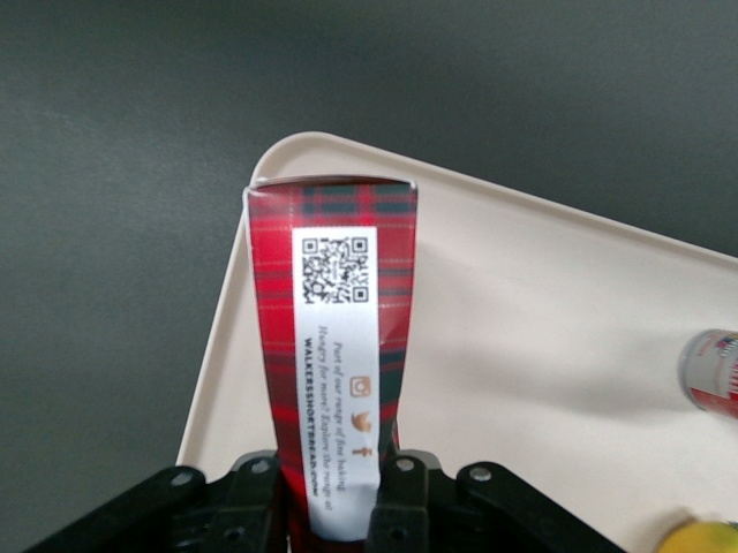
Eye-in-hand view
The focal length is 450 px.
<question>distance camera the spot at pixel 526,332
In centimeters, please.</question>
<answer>About 26.8 centimeters</answer>
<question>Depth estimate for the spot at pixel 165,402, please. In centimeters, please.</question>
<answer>About 24.9 centimeters</answer>
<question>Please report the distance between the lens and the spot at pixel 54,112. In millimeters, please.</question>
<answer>About 238 millimeters</answer>
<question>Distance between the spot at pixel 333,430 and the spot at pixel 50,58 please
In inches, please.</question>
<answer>About 10.3 inches</answer>
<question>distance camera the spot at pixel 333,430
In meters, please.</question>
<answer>About 0.101 meters</answer>
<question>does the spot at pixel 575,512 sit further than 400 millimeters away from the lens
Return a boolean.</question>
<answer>False</answer>
